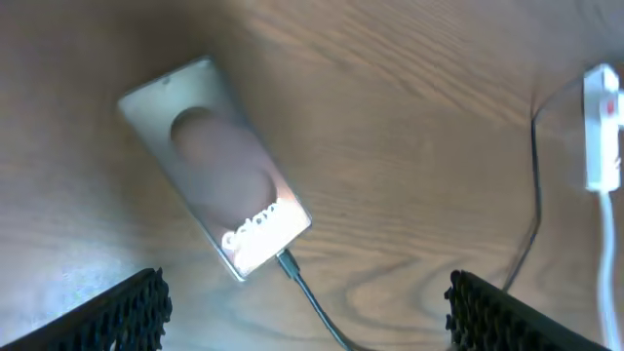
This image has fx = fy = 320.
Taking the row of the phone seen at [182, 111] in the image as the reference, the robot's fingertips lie below it.
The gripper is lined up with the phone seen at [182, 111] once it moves 0.099 m left and 0.011 m up.
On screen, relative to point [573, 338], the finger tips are higher.
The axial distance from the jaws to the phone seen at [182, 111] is 0.163 m.
